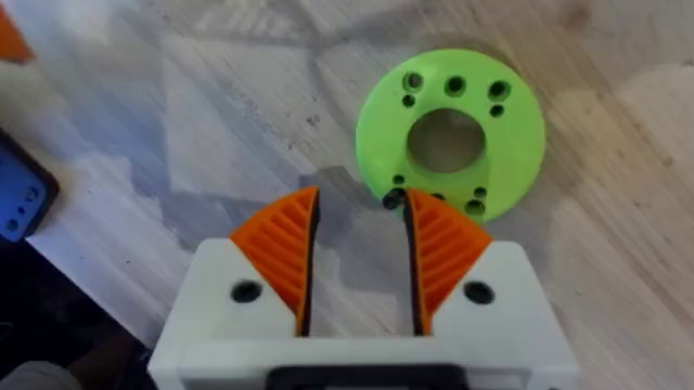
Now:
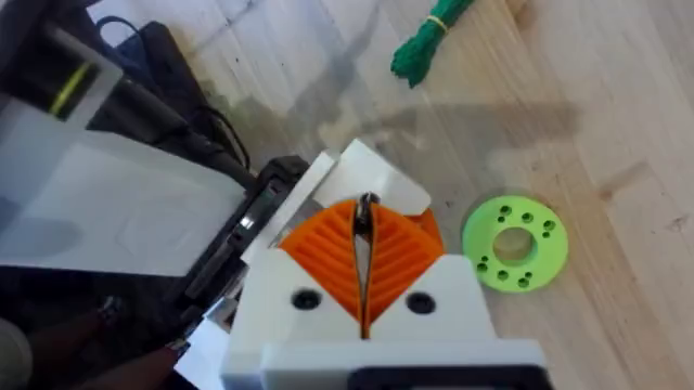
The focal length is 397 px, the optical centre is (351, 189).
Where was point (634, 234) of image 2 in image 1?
[650, 77]
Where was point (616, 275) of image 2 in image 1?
[633, 164]
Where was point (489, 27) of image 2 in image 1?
out of view
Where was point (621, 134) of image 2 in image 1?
out of view
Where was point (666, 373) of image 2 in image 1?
out of view
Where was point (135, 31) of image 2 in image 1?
out of view
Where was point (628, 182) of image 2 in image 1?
out of view
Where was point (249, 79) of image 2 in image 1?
out of view
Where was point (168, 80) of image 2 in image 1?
out of view
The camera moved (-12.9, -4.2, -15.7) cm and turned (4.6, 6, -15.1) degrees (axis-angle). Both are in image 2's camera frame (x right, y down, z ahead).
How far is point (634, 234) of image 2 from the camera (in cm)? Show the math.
Match in image 1: (650, 77)
Lens distortion: small
Without the rotation = (650, 77) rotated by (-4.6, -6, 15.1) degrees = (600, 186)
Shift in y = 186 - 234 = -48 px
Pixels from centre = 186 - 189 = -3 px
Depth = (focal length × move down - pixels from centre × move ahead) / shift = (397 × (-4.2) - (-3) × (-15.7)) / (-48) = (-1667.4 - 47.1) / (-48) = -1714.5 / (-48) = 35.7 cm
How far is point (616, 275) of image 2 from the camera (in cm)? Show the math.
Match in image 1: (633, 164)
Lens distortion: small
Without the rotation = (633, 164) rotated by (-4.6, -6, 15.1) degrees = (569, 261)
Shift in x = 569 - 616 = -47 px
Pixels from centre = 569 - 351 = 218 px
Depth = (focal length × move right - pixels from centre × move ahead) / shift = (397 × (-12.9) - 218 × (-15.7)) / (-47) = (-5121.3 - (-3422.6)) / (-47) = -1698.7 / (-47) = 36.1 cm
